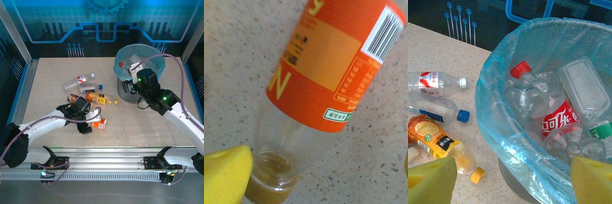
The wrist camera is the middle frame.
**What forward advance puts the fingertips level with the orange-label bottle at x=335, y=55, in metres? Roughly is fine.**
0.02 m

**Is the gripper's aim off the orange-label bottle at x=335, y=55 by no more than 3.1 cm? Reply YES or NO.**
NO

